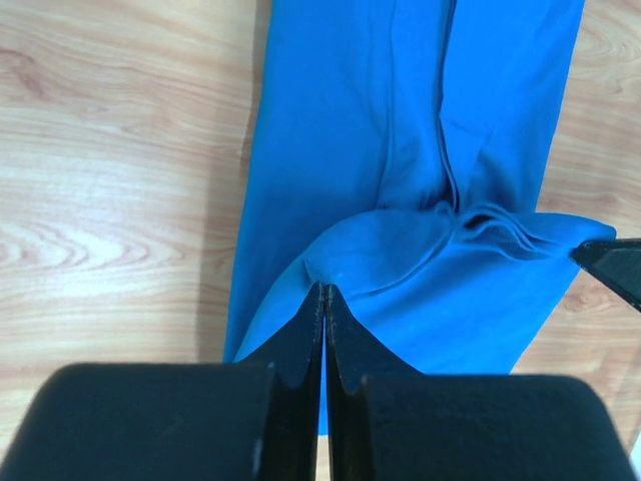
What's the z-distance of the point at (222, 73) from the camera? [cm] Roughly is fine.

In camera coordinates, the point at (222, 73) has a depth of 20 centimeters.

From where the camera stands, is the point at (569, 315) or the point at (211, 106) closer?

Of the two, the point at (569, 315) and the point at (211, 106), the one nearest the camera is the point at (211, 106).

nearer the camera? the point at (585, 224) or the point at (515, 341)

Measured from the camera, the closer of the point at (585, 224) and the point at (515, 341) is the point at (585, 224).

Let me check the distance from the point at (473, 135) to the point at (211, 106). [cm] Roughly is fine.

The point at (473, 135) and the point at (211, 106) sit about 16 centimeters from each other.

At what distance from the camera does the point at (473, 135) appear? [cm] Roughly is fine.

The distance from the camera to the point at (473, 135) is 25 centimeters.

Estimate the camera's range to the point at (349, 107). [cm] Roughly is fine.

The z-distance from the camera to the point at (349, 107) is 22 centimeters.

